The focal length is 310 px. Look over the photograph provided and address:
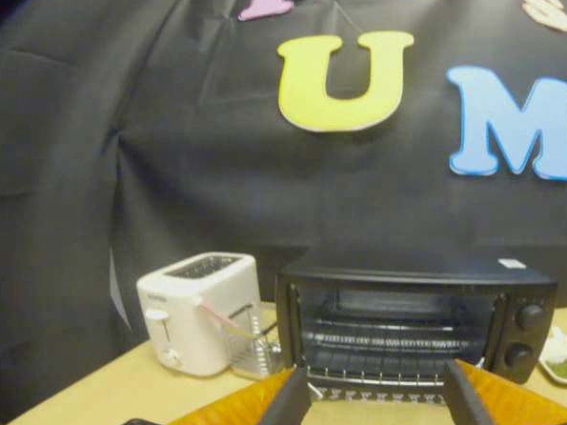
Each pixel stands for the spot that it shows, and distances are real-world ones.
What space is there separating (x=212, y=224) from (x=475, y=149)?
2.207 ft

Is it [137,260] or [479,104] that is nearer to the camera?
[479,104]

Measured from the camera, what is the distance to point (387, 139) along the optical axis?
63.1 cm

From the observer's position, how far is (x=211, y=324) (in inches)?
16.85

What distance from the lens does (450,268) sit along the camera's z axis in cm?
34.1

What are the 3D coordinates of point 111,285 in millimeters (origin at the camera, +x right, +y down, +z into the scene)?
(-552, 230, 811)

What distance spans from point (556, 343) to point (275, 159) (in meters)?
0.75

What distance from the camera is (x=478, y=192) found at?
22.14 inches

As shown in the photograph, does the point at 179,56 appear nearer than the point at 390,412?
No

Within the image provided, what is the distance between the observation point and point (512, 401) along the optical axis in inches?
2.70

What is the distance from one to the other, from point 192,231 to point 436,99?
0.72m

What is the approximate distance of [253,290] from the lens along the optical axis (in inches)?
22.29

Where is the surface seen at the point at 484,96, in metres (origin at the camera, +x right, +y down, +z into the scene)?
(0.447, -0.329, 0.555)

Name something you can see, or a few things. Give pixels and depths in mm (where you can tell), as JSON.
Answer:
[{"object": "oven", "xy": [415, 319]}, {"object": "wooden worktop", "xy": [157, 390], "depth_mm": 384}]

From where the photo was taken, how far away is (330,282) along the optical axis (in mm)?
348

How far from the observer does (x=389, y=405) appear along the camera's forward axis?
1.044 feet

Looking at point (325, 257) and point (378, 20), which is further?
point (378, 20)

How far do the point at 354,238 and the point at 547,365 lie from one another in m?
0.50
